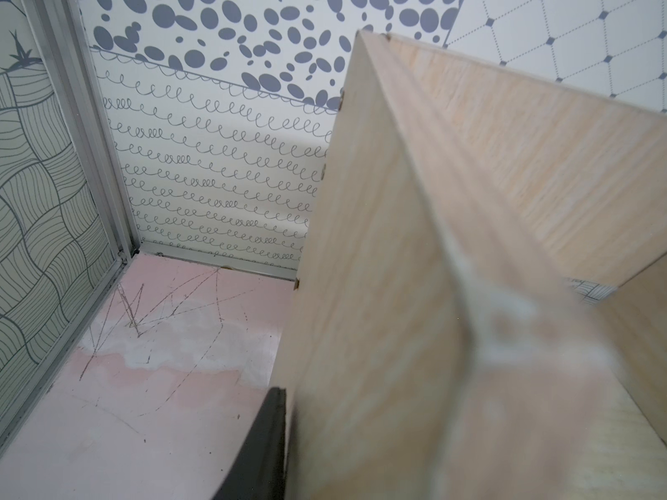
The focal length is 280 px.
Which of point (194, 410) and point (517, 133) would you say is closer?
point (517, 133)

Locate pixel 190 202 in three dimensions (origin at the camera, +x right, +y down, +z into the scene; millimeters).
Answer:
(-225, -70, 422)

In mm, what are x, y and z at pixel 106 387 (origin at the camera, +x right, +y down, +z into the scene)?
(-260, 148, 305)

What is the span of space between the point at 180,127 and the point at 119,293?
23.6cm

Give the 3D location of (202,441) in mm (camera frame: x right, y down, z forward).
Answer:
(-143, 195, 299)

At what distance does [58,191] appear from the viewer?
1.049 feet

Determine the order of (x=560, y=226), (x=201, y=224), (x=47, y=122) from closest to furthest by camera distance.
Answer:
(x=560, y=226) → (x=47, y=122) → (x=201, y=224)

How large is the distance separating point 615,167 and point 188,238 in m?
0.506

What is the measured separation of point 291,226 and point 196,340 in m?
0.209

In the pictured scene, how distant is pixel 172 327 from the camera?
1.215 feet

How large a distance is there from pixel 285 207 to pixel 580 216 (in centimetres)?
35.1

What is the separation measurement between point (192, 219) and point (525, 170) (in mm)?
448

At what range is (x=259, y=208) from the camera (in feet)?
1.415

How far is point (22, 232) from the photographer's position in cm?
28.1

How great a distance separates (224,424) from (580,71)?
0.539m

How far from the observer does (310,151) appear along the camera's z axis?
0.375m

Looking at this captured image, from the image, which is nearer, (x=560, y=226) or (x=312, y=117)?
(x=560, y=226)

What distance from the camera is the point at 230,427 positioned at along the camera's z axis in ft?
1.033

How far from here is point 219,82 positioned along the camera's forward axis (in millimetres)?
316

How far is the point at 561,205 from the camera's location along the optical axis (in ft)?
0.444

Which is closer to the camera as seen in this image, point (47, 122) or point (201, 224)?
point (47, 122)

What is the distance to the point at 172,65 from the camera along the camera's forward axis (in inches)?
11.94

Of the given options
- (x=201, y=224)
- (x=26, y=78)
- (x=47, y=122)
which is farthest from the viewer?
(x=201, y=224)
